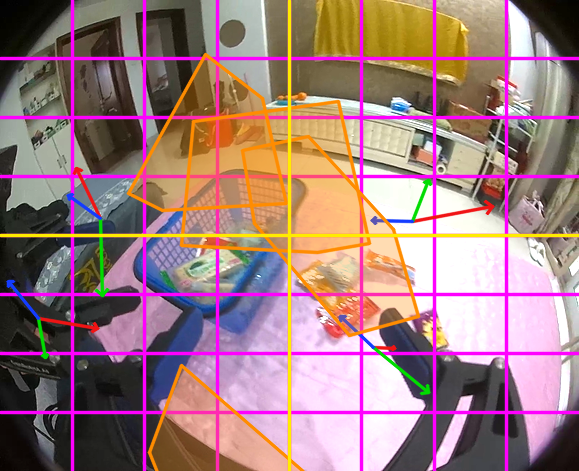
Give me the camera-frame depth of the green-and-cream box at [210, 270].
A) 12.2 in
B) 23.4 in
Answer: A)
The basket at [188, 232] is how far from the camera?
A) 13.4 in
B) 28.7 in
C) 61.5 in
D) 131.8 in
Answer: A)
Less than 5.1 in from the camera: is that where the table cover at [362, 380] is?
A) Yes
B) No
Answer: B)
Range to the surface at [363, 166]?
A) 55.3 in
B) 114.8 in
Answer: A)
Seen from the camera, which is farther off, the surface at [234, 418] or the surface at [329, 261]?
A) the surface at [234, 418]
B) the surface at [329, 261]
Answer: B)
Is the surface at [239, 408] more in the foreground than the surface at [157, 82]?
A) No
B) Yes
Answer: B)
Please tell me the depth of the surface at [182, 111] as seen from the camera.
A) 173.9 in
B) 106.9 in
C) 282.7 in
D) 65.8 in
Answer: B)
